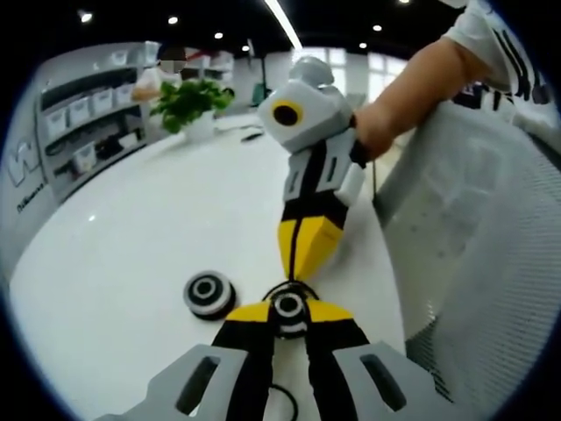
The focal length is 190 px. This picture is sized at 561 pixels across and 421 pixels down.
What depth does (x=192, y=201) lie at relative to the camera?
11.12 inches

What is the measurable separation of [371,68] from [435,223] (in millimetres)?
5149

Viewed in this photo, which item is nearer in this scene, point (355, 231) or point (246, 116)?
point (355, 231)

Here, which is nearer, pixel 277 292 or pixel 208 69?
pixel 277 292

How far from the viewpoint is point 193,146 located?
63.6cm

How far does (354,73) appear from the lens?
3.383 m

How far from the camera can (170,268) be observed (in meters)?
0.167

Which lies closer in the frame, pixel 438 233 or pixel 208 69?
pixel 438 233

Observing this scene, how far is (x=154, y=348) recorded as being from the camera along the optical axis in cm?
9.4

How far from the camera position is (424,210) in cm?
19.0

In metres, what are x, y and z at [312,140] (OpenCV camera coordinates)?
(0.027, -0.073, 0.171)

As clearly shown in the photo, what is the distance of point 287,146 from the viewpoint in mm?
187

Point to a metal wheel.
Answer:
(288,305)

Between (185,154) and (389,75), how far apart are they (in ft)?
16.961

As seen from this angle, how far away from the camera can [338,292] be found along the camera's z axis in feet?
0.482

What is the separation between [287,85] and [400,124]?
0.157 meters

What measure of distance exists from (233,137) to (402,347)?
786mm

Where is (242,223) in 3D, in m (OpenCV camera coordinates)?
(-0.054, 0.009, 0.229)
